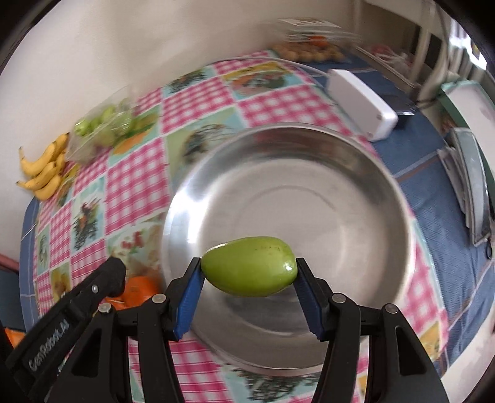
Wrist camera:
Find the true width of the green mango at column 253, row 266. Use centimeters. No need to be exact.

3 cm

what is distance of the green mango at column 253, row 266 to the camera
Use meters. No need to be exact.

0.10 m

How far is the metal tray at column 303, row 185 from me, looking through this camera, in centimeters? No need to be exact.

19 cm

